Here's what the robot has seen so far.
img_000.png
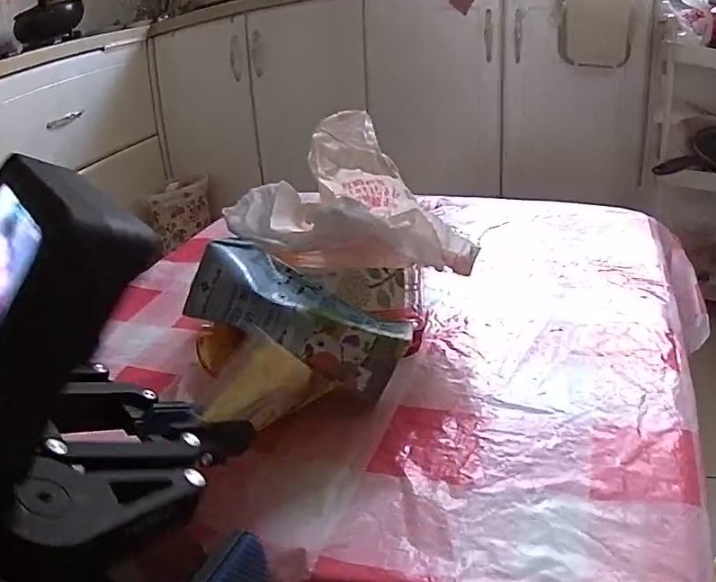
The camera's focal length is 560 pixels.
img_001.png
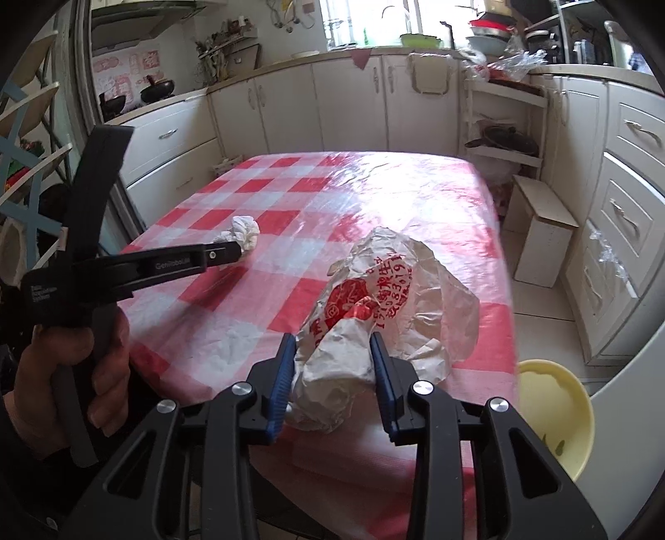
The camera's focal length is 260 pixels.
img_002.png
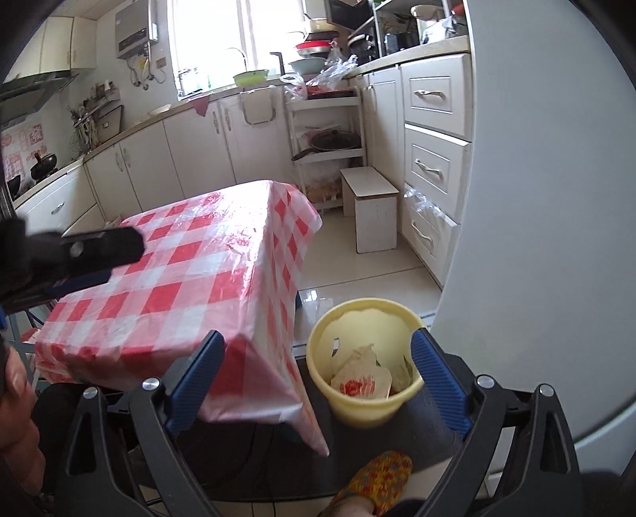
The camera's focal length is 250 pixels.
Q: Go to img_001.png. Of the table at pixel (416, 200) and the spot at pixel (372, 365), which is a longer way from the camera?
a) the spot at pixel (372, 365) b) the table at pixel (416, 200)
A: b)
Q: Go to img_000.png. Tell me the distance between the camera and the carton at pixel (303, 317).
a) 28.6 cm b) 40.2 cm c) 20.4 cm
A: a)
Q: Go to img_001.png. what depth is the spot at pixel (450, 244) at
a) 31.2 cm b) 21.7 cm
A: b)
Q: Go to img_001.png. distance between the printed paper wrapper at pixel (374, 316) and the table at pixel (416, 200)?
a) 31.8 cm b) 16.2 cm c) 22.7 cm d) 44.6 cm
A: c)
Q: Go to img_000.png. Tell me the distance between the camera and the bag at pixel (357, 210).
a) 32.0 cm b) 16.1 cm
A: a)
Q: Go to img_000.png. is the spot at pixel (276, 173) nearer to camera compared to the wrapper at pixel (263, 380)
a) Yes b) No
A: b)
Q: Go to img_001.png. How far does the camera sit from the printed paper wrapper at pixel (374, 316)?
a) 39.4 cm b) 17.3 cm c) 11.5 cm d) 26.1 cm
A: c)
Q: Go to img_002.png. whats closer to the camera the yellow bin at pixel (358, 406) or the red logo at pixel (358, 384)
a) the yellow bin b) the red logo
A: a)
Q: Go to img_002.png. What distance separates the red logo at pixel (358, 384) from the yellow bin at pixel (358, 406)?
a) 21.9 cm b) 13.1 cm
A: b)
